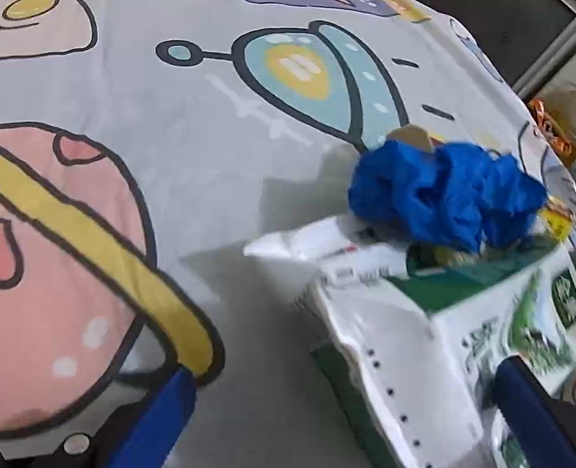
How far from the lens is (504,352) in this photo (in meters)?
0.10

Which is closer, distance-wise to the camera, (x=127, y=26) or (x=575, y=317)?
(x=575, y=317)

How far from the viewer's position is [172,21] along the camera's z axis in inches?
8.85

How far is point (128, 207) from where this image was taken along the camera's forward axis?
0.485 feet

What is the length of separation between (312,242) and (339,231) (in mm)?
13

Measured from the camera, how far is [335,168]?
19.7 cm

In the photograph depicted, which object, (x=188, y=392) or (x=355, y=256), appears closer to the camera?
(x=188, y=392)

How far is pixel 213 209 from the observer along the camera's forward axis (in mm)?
160

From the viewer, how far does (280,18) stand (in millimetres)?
267

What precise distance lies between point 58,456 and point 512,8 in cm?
123.4

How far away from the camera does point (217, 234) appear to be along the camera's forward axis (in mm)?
155

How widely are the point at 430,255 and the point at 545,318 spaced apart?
56mm

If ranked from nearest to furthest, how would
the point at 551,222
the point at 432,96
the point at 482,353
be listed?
the point at 482,353, the point at 551,222, the point at 432,96

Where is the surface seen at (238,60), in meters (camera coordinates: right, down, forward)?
(-0.034, -0.110, 0.220)

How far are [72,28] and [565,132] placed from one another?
5.788 feet

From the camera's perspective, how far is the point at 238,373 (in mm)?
127

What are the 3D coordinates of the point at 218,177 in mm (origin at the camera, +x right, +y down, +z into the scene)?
(-32, -26, 170)
